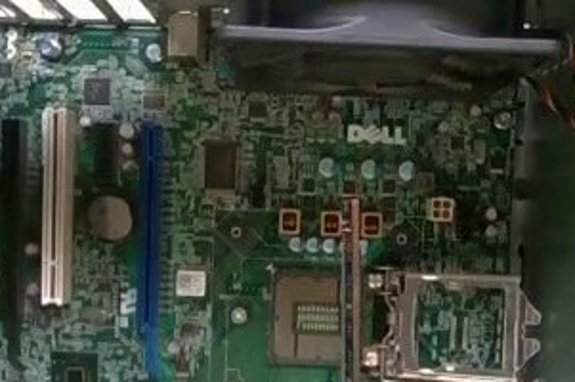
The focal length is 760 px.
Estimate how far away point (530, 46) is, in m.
0.199
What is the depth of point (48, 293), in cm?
33.0
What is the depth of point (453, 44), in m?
0.199
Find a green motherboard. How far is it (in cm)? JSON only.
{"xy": [188, 335], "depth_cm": 34.6}
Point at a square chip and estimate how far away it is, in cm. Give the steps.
Pixel: (306, 323)
Edges: (305, 274), (305, 363)
Size in pixels = 363 - 274 = 89 px
Real size ≈ 4.1 cm
Distance from the camera = focal length * real size / size in pixels = 760 * 4.1 / 89 = 35.0 cm
